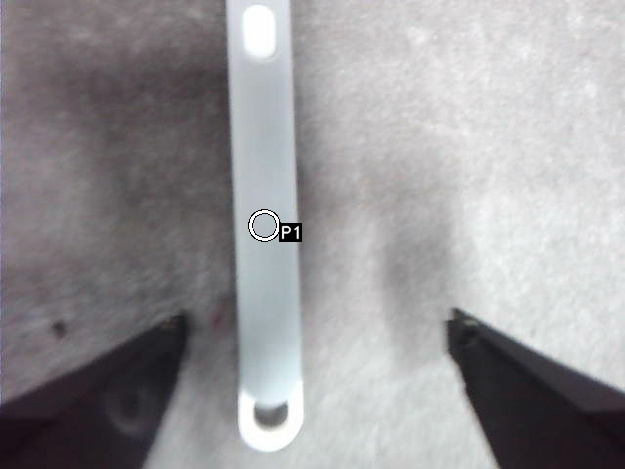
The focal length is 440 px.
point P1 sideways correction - 1.7 cm to the left
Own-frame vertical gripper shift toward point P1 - up
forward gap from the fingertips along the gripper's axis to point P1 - 1.4 cm
